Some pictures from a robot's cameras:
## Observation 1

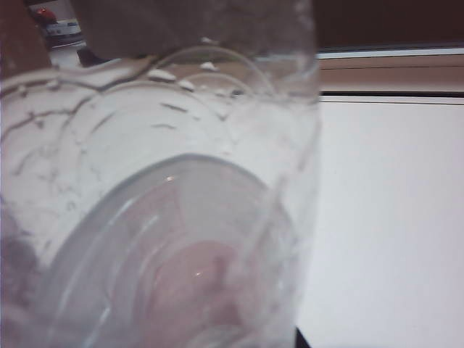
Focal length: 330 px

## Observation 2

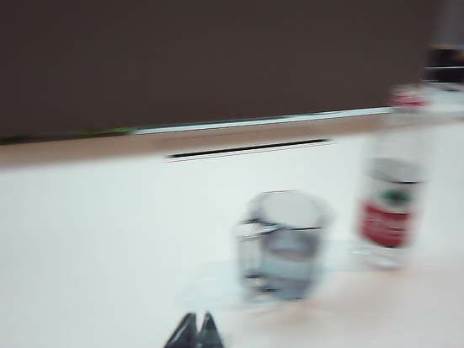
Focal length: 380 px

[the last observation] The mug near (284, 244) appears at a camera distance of 39.9 cm.
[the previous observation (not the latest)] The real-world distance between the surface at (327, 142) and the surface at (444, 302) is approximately 18.6 cm.
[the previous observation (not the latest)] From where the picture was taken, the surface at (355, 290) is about 19.6 cm away.
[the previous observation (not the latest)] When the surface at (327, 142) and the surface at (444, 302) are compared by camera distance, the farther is the surface at (327, 142).
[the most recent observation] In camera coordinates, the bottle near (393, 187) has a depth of 44.2 cm.
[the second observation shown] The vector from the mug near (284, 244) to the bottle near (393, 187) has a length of 15.1 cm.
